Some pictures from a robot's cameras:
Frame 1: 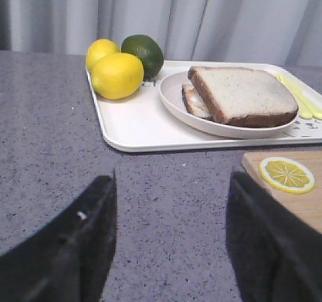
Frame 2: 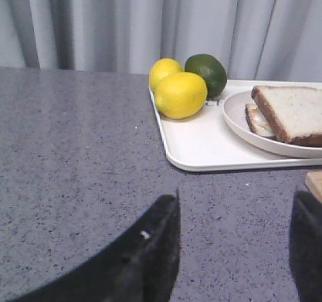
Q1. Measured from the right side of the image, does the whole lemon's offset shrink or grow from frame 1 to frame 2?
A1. shrink

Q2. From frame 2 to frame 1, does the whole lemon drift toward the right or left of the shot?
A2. left

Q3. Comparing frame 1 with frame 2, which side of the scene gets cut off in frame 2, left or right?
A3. right

